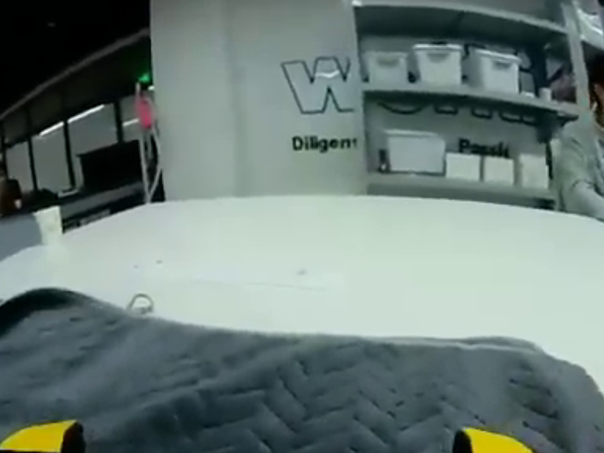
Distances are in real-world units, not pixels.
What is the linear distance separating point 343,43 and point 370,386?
2673mm

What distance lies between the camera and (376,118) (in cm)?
240.6

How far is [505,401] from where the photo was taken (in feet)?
0.47

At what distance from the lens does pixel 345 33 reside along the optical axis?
7.563 feet

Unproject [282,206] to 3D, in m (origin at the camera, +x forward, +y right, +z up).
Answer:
(0.800, -0.046, 0.047)

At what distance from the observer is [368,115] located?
2.41 metres

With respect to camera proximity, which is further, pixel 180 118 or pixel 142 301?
pixel 180 118

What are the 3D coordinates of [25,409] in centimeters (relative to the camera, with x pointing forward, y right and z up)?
(13.4, -17.6, -11.2)

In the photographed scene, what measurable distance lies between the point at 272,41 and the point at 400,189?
1525 millimetres

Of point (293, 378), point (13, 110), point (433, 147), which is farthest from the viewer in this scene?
point (13, 110)

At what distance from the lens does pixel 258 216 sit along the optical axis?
2.336ft

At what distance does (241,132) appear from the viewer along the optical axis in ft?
8.55

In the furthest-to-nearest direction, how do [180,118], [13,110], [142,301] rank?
[13,110] > [180,118] > [142,301]

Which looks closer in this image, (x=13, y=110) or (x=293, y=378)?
(x=293, y=378)

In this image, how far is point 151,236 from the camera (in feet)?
1.97

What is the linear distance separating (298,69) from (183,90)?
934 mm

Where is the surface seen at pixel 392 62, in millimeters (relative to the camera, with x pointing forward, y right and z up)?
(1877, 591, 1051)

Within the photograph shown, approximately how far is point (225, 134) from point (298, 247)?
89.10 inches

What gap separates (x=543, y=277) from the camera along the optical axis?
0.34 m

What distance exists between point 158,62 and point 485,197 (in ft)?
9.21

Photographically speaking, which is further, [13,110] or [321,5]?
[13,110]

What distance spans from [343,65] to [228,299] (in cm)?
249.1

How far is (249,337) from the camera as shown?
21.6 centimetres
